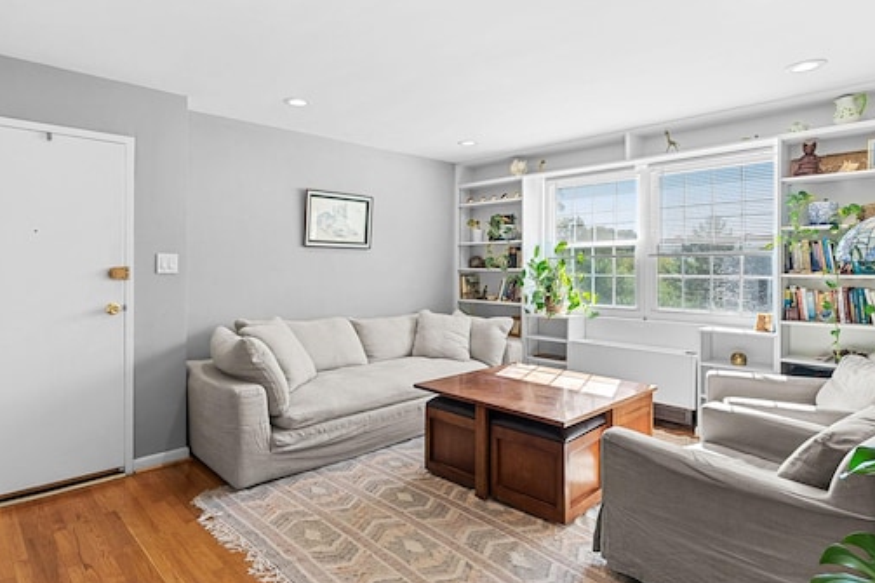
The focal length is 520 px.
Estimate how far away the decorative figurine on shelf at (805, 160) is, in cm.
342.8
